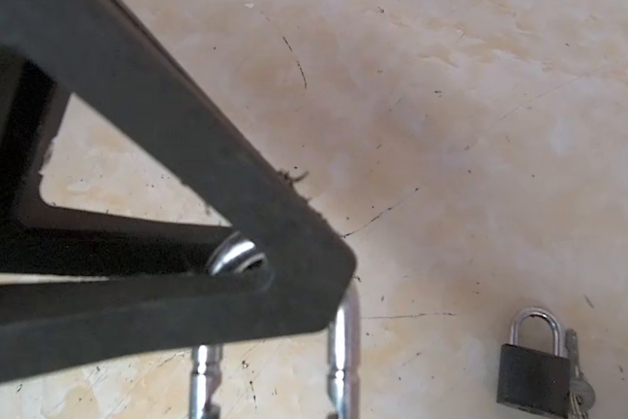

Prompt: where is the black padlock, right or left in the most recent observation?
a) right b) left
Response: a

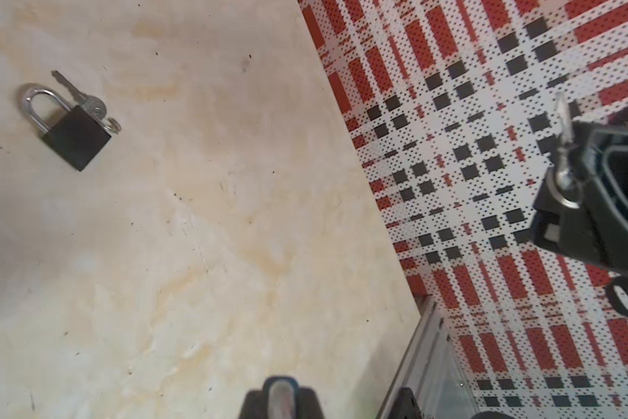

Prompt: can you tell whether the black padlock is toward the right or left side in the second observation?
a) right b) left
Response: b

